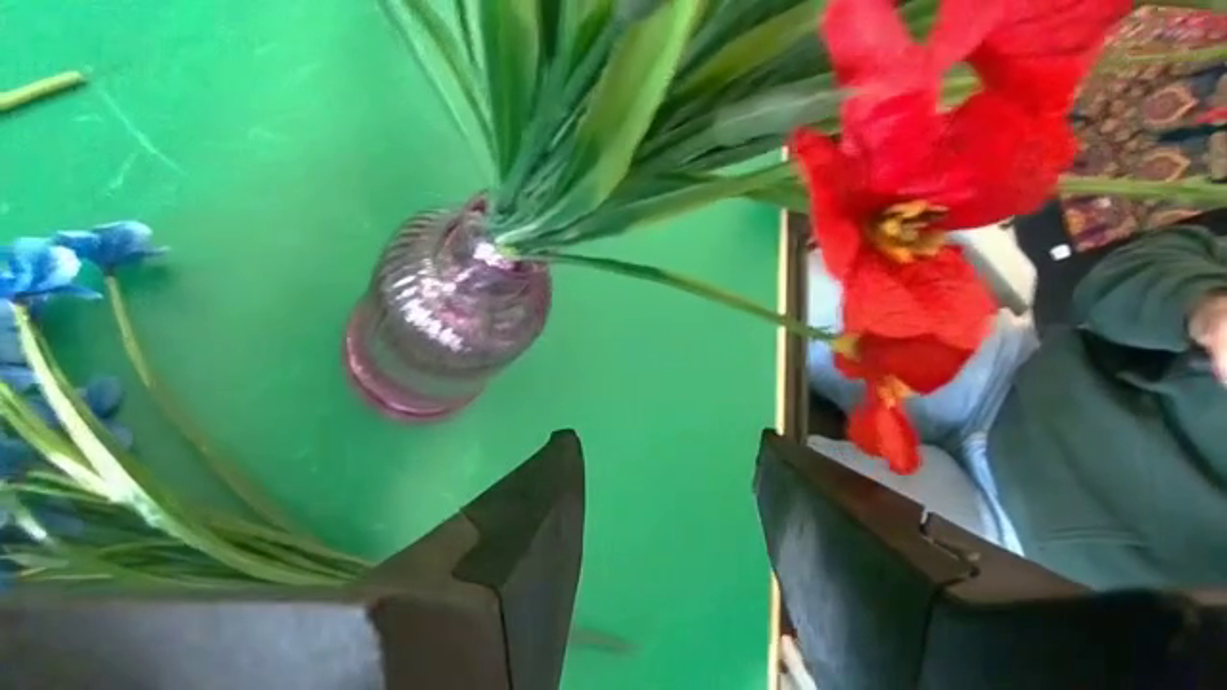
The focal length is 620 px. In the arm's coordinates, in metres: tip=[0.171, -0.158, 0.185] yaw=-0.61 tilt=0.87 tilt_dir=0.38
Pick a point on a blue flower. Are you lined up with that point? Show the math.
Blue flower: pixel (112, 246)
Spot straight below the gripper: (403, 523)
Error right in the image ≈ -0.115 m
Error up in the image ≈ 0.089 m
Image right, in the arm's axes = (cos(yaw), sin(yaw)) = (cos(-0.61), sin(-0.61)) = (0.820, -0.573)
Image up, in the arm's axes = (-sin(yaw), cos(yaw)) = (0.573, 0.820)
Move = error right * image right + error up * image up = -0.115 * (0.820, -0.573) + 0.089 * (0.573, 0.820) = (-0.043, 0.139) m
Goal = tip + move = (0.171, -0.158) + (-0.043, 0.139) = (0.128, -0.019) m
Length of the move = sqrt((-0.043)^2 + 0.139^2) = 0.145 m
Lined up (within 0.02 m)? 0.145 >= 0.02, so no
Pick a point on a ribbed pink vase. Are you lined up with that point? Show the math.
Ribbed pink vase: pixel (453, 305)
Spot straight below the gripper: (403, 523)
Error right in the image ≈ -0.014 m (as if seen from straight overhead; perspective puts the point's pixel right of the landing spot)
Error up in the image ≈ 0.061 m
Image right, in the arm's axes = (cos(yaw), sin(yaw)) = (cos(-0.61), sin(-0.61)) = (0.820, -0.573)
Image up, in the arm's axes = (-sin(yaw), cos(yaw)) = (0.573, 0.820)
Move = error right * image right + error up * image up = -0.014 * (0.820, -0.573) + 0.061 * (0.573, 0.820) = (0.023, 0.058) m
Goal = tip + move = (0.171, -0.158) + (0.023, 0.058) = (0.194, -0.100) m
Length of the move = sqrt(0.023^2 + 0.058^2) = 0.062 m
Lined up (within 0.02 m)? 0.062 >= 0.02, so no
